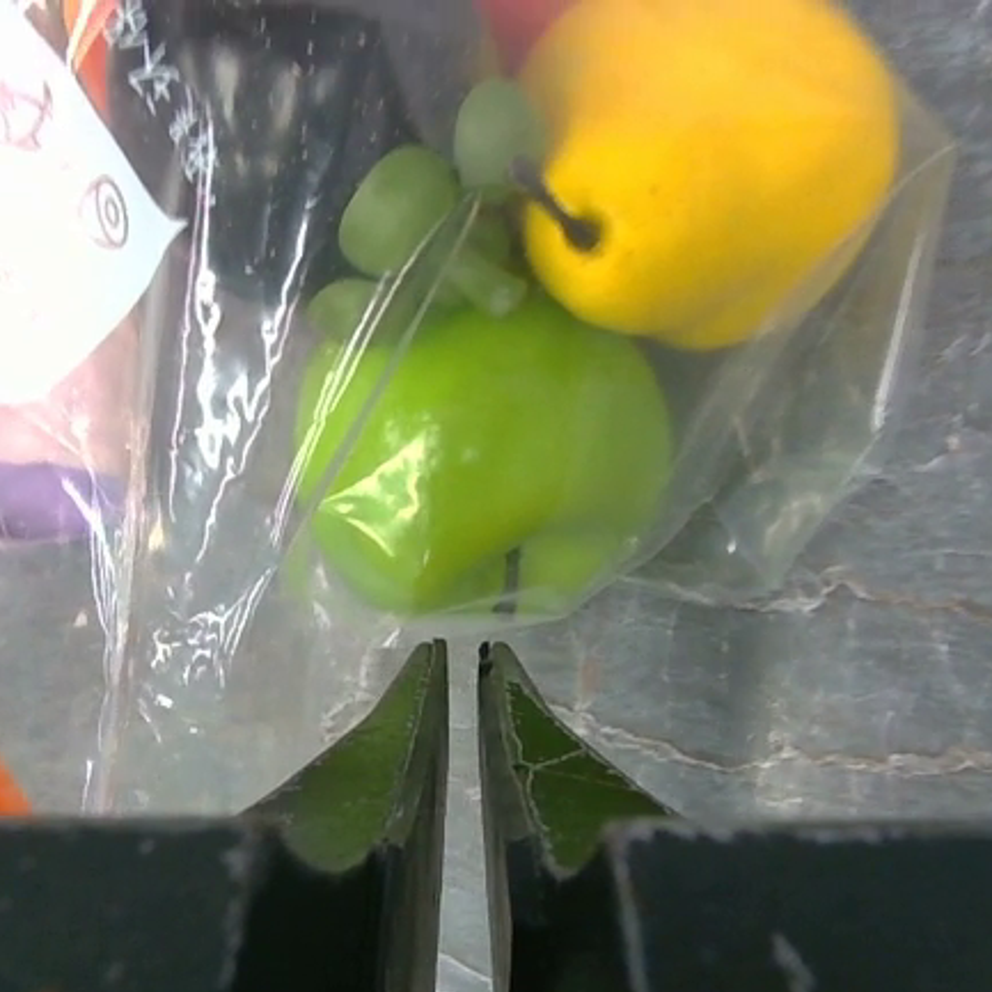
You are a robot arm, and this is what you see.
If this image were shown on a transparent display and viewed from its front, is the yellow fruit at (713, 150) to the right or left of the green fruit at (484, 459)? Right
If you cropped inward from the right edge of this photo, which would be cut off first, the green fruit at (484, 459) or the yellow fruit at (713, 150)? The yellow fruit
